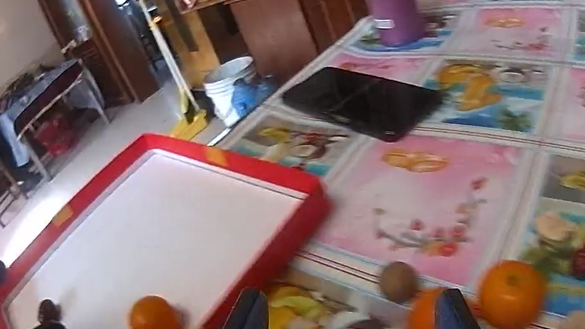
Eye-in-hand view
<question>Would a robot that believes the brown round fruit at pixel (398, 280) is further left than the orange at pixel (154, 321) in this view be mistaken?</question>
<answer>yes</answer>
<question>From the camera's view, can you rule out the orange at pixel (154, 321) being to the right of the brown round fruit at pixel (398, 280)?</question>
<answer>yes</answer>
